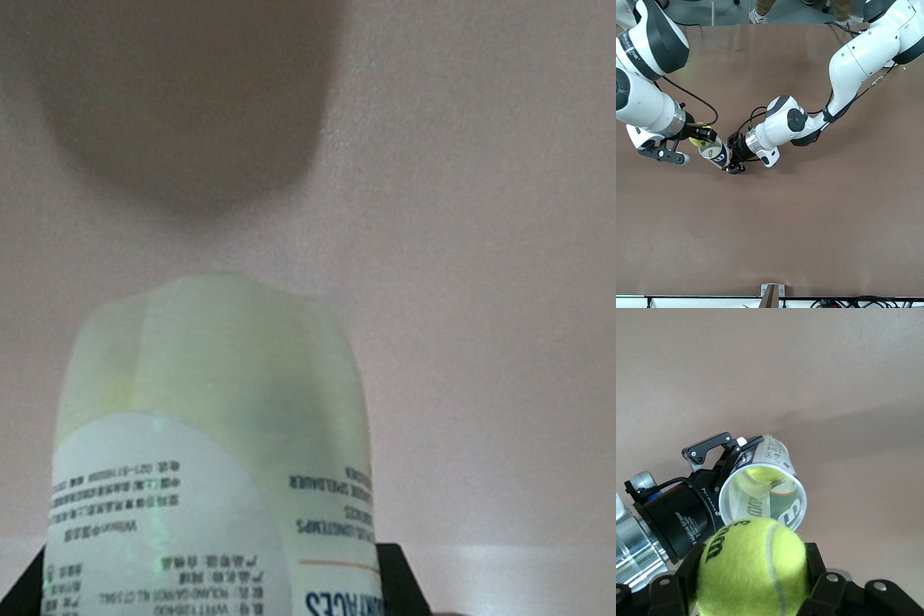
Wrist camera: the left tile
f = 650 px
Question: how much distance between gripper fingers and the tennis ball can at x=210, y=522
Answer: approx. 5.8 cm

